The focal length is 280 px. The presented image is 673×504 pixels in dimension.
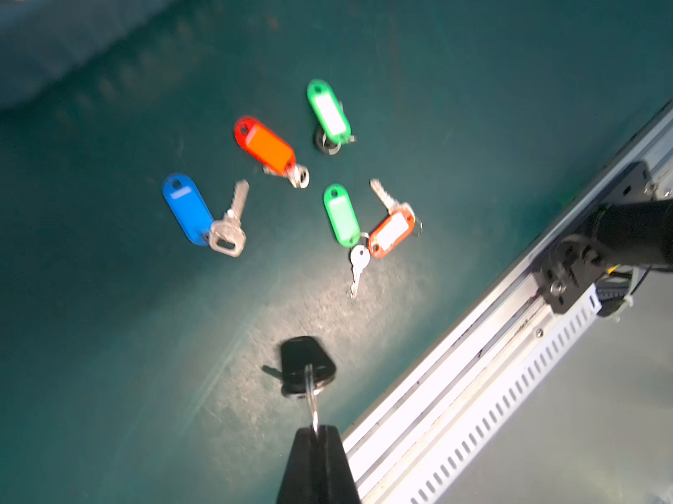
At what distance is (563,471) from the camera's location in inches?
14.65

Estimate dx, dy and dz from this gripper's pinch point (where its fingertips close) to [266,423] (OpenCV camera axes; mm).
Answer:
(-53, 80, 135)

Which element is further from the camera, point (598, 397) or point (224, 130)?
point (598, 397)

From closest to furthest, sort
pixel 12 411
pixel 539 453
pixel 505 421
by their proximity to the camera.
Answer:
pixel 12 411 < pixel 505 421 < pixel 539 453

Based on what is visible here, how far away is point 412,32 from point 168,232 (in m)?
0.254

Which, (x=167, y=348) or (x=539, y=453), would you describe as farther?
(x=539, y=453)

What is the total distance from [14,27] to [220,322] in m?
0.207

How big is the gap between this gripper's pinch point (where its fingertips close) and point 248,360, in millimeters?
145

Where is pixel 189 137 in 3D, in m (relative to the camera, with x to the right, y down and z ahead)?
(-0.105, -0.076, 0.196)

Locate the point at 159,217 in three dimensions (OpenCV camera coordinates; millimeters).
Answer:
(-125, -23, 191)

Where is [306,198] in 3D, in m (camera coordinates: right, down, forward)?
(-0.025, -0.040, 0.230)

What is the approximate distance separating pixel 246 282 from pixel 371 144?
15.1 cm

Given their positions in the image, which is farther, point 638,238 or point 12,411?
point 638,238

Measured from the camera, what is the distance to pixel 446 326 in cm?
28.9

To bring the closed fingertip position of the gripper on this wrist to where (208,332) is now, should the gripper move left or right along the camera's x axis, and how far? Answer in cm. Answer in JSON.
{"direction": "left", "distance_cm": 9.2}

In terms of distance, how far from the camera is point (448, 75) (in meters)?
0.271

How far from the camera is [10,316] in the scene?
0.163m

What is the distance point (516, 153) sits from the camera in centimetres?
30.8

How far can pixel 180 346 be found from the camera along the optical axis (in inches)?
7.89

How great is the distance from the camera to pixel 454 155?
28.0 centimetres

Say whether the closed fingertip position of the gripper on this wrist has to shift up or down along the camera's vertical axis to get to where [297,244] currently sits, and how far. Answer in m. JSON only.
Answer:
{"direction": "up", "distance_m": 0.060}

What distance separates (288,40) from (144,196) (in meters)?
0.152

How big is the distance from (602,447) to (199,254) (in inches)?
22.01

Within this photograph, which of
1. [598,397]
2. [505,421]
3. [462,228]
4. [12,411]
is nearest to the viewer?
[12,411]

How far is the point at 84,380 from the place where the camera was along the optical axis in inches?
7.05

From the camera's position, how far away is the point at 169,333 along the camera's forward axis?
7.76 inches

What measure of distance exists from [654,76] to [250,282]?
0.527m
